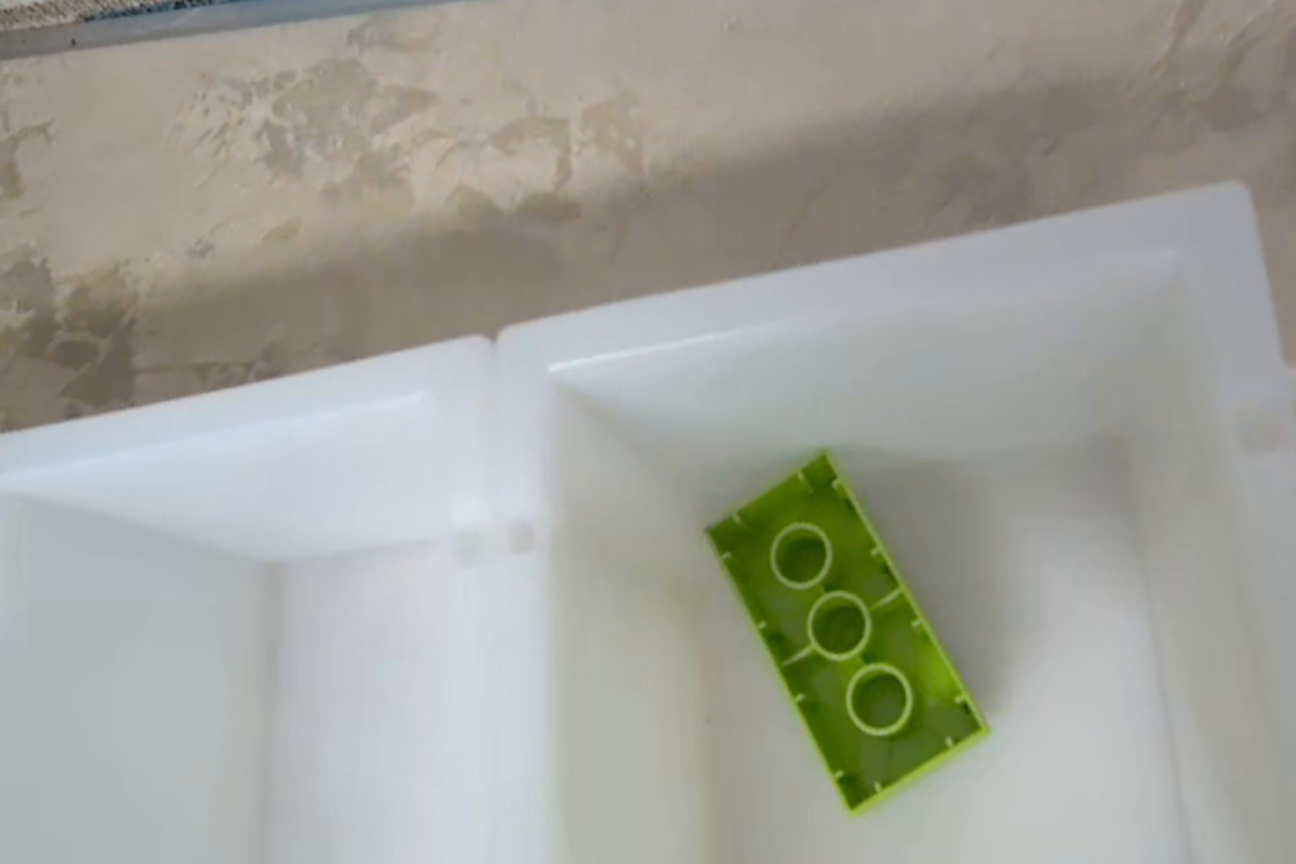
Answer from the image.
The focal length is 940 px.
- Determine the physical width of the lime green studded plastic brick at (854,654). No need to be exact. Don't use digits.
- three centimetres
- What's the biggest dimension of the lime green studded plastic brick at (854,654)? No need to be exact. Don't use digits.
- six centimetres
